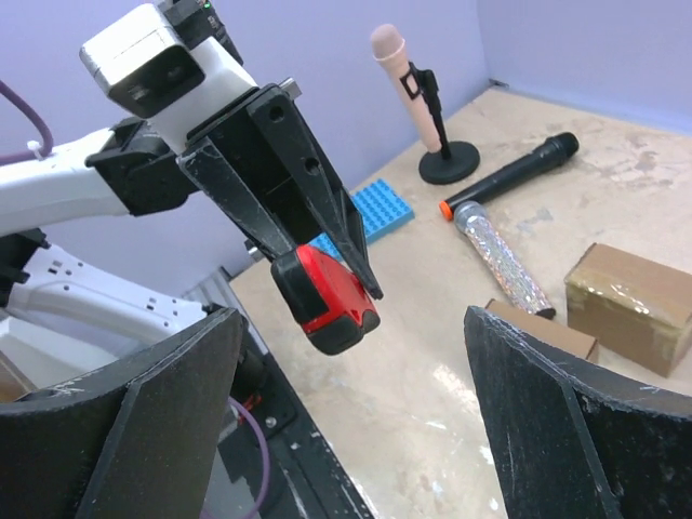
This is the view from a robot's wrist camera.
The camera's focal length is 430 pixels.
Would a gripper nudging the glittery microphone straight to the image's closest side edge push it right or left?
Right.
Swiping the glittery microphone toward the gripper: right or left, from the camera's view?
Left.
